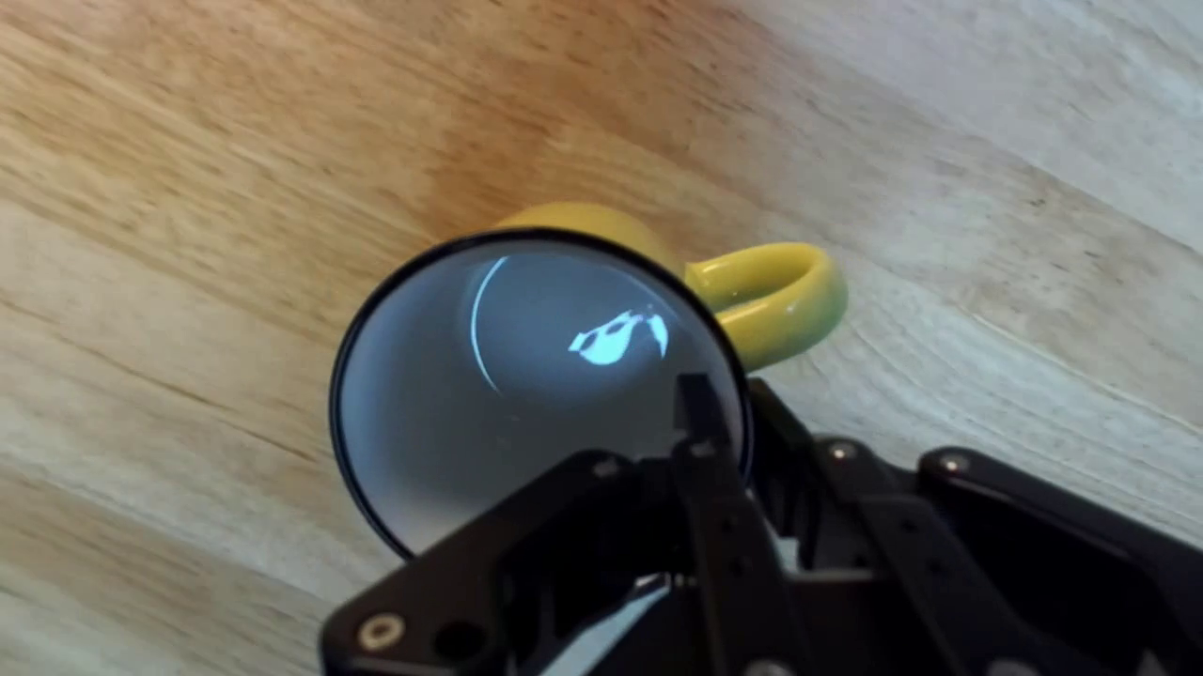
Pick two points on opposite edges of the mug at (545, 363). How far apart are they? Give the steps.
True span ~ 13.1 cm
Edges: (331, 418), (843, 288)
Span in pixels = sqrt((843 - 331)**2 + (418 - 288)**2) = 528 px
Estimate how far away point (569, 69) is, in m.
0.23
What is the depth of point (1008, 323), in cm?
24.1
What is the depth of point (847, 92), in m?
0.23
